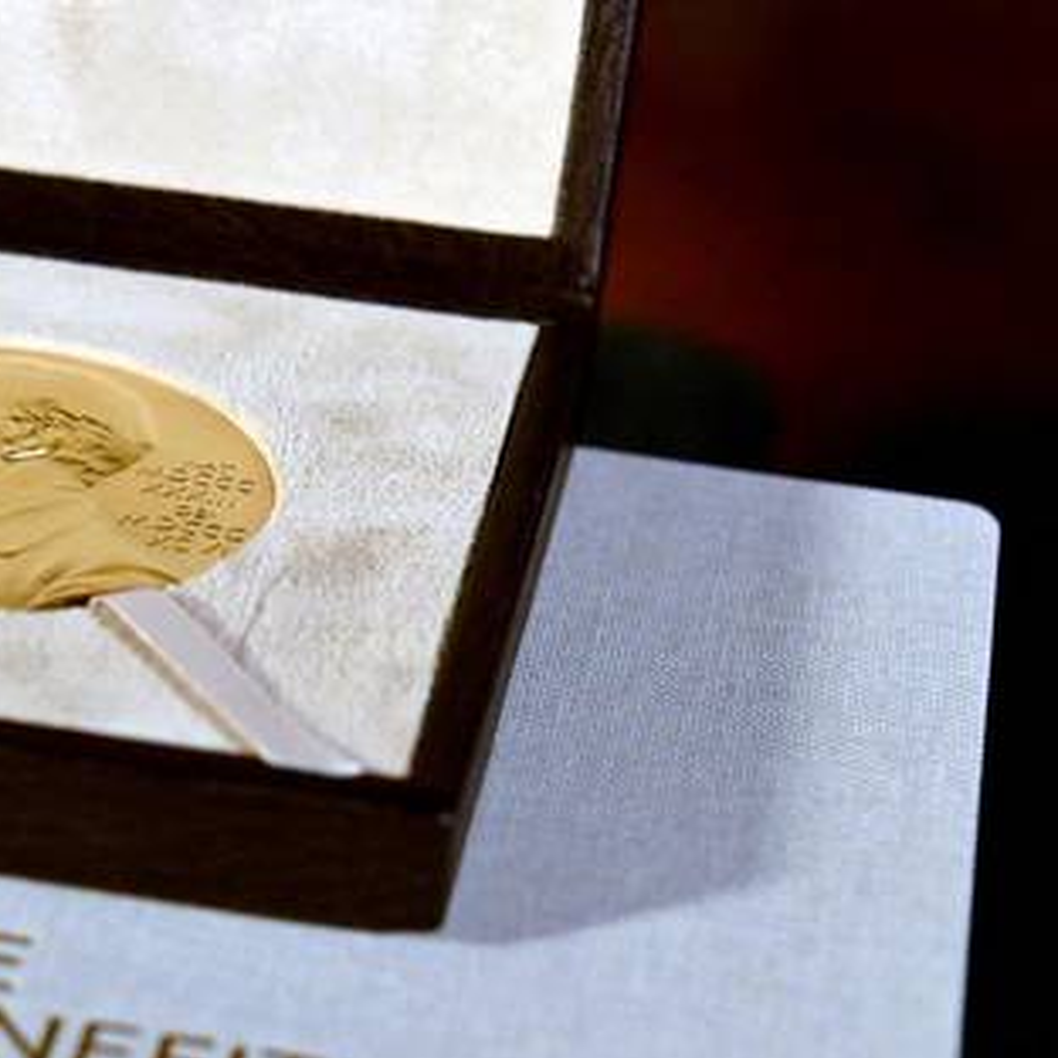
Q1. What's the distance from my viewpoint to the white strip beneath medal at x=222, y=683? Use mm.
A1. 559 mm

